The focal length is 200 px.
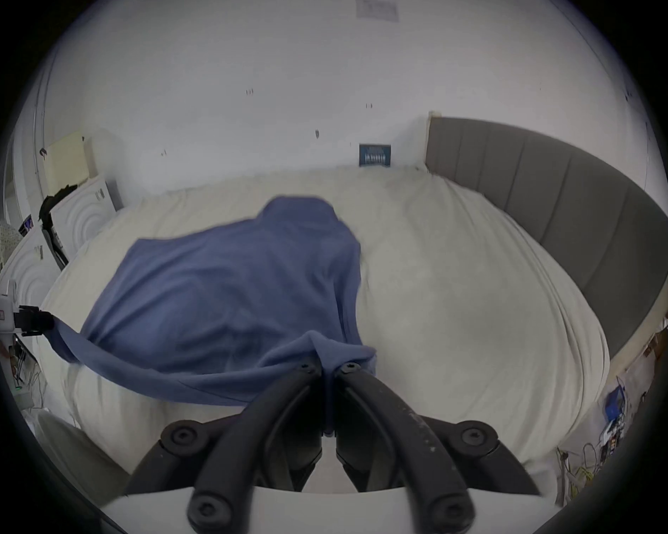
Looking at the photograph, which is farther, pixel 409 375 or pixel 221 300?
pixel 221 300

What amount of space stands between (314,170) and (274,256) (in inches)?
27.58

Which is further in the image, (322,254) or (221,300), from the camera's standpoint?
(322,254)

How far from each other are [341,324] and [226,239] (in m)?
0.31

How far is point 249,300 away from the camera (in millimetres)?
279

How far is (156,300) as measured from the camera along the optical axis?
0.867 ft

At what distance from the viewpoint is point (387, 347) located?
228 mm

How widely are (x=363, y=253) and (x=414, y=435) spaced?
329 mm

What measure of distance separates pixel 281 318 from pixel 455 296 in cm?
26.0

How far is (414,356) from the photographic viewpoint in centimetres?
21.5

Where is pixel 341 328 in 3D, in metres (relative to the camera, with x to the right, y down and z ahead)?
(0.009, 0.078, 0.247)

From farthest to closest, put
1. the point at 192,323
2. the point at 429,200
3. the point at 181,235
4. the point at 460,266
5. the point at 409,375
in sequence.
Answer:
the point at 429,200 → the point at 181,235 → the point at 460,266 → the point at 192,323 → the point at 409,375

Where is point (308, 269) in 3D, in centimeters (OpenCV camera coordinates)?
(-4.2, 0.4, 32.2)

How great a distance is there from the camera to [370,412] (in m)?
0.06

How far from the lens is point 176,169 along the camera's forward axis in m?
0.90

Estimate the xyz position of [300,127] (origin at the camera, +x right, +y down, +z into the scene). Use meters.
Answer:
(-0.170, -0.721, 0.863)

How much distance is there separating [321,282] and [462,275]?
0.24 m

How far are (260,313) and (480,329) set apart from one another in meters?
0.31

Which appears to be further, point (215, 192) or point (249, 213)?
point (215, 192)

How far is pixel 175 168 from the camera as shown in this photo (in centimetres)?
89.0

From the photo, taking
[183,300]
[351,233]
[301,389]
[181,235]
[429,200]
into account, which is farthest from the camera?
[429,200]

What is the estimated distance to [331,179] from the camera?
2.379 ft

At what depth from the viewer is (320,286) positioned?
0.968 feet
